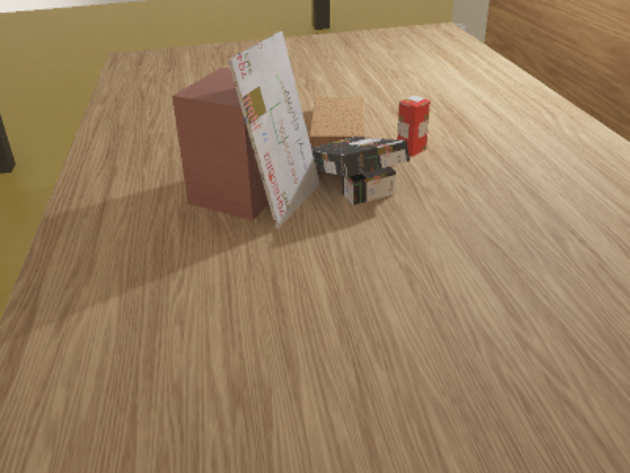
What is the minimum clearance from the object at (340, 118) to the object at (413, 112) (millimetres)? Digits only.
49
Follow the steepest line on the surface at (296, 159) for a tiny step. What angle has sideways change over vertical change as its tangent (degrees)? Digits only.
13
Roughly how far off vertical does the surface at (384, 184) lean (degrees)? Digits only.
0
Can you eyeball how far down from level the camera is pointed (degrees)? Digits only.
35
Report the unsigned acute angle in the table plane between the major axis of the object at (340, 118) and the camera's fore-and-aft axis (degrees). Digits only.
4
